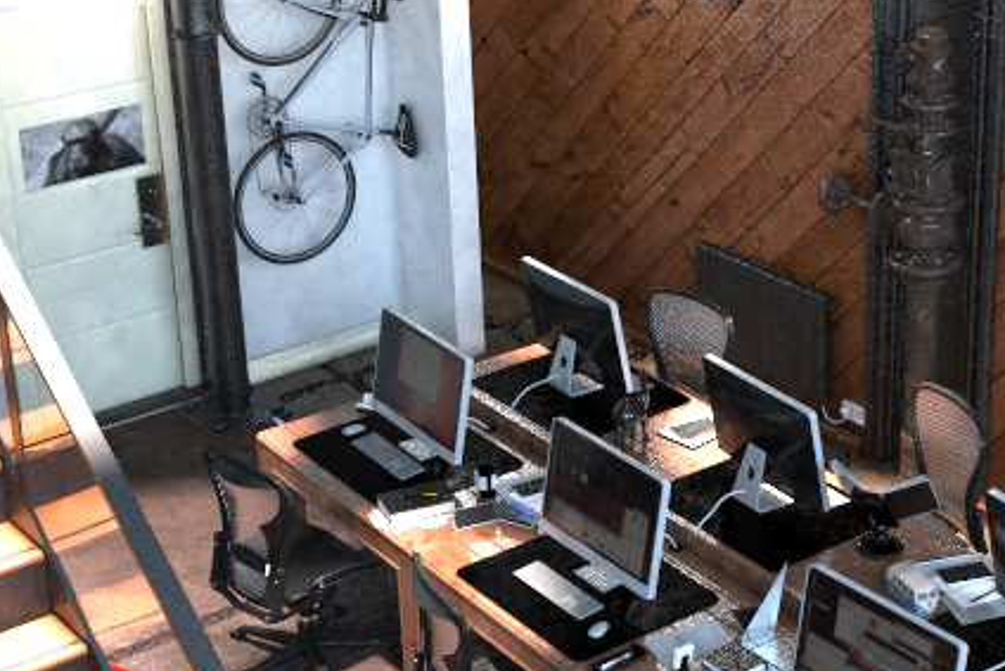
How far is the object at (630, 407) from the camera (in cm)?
925.4
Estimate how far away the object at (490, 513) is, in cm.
861.1
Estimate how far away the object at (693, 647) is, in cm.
779.5
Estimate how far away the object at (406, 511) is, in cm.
868.6
